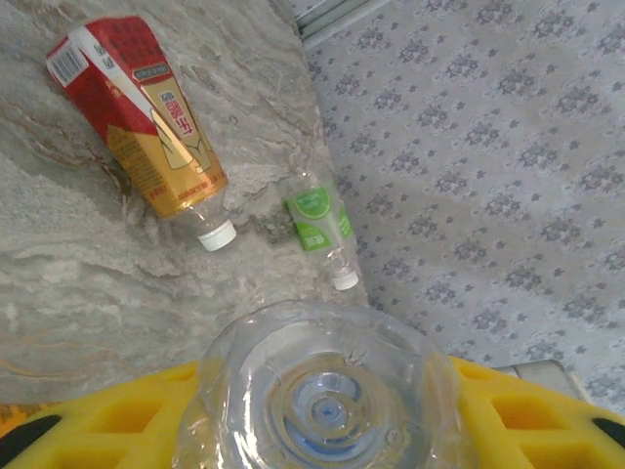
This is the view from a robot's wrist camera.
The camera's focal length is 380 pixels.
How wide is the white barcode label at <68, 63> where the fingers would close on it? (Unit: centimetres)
The true width of the white barcode label at <68, 63> is 2.1 centimetres.
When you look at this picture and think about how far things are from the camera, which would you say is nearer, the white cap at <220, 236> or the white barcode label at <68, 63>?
For the white cap at <220, 236> versus the white barcode label at <68, 63>, closer to the camera is the white barcode label.
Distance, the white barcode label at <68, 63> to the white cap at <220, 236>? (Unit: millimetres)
Going straight from the white barcode label at <68, 63> to the white cap at <220, 236> covers 159 millimetres.
